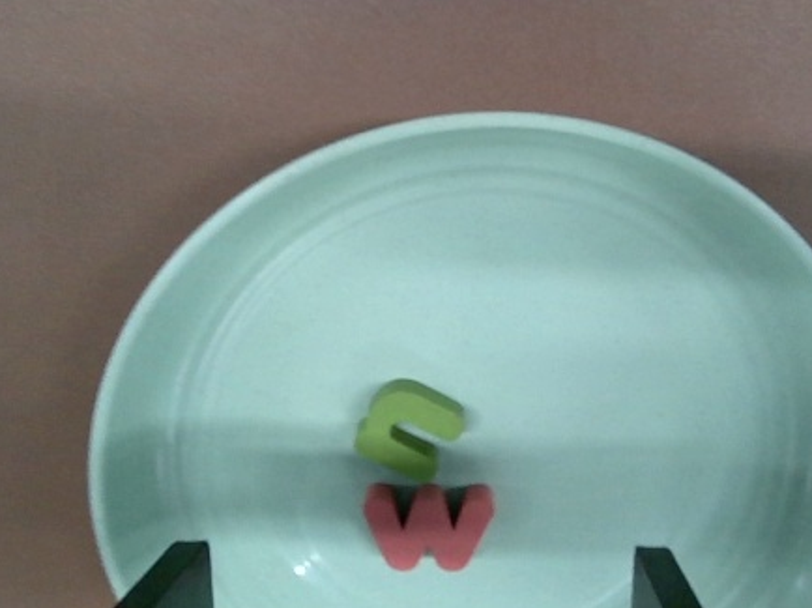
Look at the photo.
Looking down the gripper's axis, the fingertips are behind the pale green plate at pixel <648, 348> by 3.5 cm.
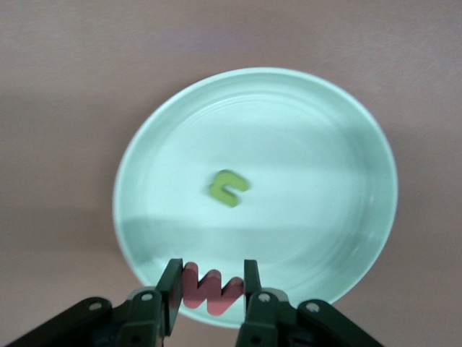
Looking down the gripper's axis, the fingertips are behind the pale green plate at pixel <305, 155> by 5.2 cm.
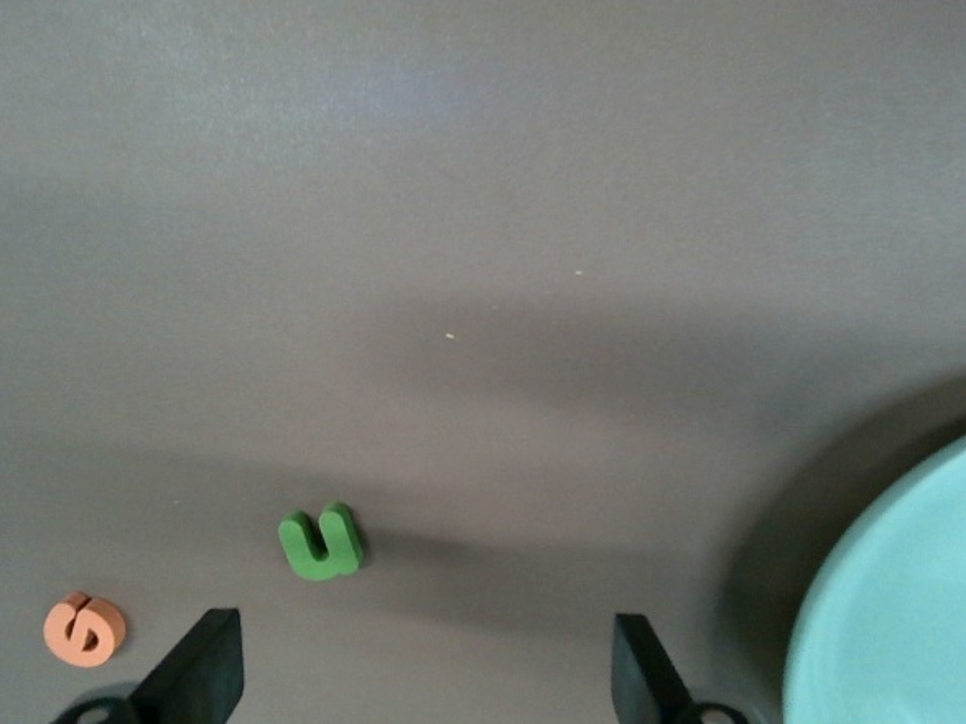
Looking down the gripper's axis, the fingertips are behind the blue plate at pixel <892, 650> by 5.1 cm.
